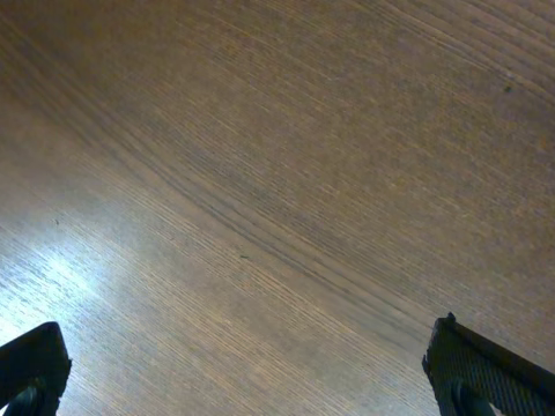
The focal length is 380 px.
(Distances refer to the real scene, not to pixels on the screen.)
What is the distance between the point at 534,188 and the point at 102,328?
31.7cm

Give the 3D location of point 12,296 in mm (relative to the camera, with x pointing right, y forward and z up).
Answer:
(-228, 304, -76)

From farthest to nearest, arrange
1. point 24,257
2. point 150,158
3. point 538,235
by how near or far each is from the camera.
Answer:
1. point 24,257
2. point 150,158
3. point 538,235

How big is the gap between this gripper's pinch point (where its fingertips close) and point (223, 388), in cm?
21.2

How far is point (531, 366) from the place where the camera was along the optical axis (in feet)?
0.237

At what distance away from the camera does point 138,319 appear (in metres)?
0.285

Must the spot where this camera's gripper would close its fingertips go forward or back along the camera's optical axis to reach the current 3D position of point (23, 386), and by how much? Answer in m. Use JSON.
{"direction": "back", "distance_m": 0.021}

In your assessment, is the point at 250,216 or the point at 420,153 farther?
the point at 250,216

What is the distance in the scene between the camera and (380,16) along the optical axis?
235mm

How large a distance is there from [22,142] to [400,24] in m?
0.292

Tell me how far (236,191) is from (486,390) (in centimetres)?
20.3

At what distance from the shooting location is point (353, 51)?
24.0cm

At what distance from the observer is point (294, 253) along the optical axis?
10.16 inches

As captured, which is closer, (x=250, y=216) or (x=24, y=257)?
(x=250, y=216)

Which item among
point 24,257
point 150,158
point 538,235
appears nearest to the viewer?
point 538,235

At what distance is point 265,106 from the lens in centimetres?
25.2

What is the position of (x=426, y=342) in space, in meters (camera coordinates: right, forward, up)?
(0.095, 0.249, -0.087)

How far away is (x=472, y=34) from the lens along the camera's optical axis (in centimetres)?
22.8

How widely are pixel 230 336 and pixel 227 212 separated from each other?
0.302 ft

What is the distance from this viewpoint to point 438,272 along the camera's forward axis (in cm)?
24.3

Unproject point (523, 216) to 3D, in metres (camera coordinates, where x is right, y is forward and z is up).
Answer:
(0.145, 0.232, -0.005)

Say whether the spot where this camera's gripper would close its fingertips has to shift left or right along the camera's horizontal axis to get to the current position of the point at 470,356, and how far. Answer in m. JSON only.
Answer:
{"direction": "right", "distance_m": 0.048}

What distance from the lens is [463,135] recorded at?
234 mm

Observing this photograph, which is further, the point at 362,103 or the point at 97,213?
the point at 97,213

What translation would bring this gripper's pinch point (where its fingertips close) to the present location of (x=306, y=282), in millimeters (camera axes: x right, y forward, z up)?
(27, 164, -17)

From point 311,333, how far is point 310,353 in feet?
0.047

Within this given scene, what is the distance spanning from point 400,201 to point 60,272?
26.5 cm
